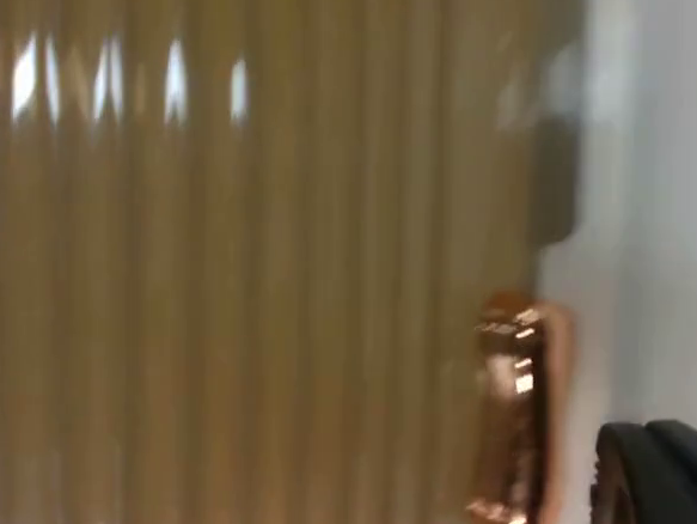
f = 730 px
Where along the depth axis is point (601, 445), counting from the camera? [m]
0.116 m
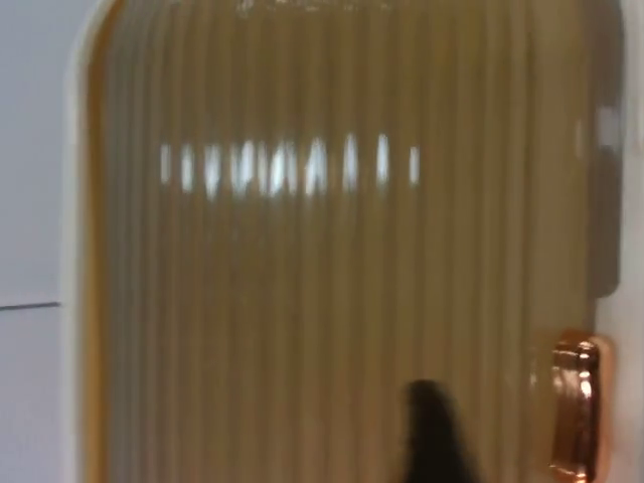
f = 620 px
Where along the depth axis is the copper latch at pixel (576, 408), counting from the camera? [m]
0.176 m
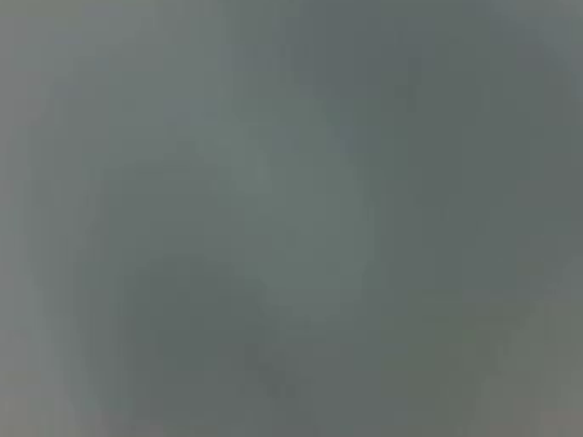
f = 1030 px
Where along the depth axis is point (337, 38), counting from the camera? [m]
0.232 m
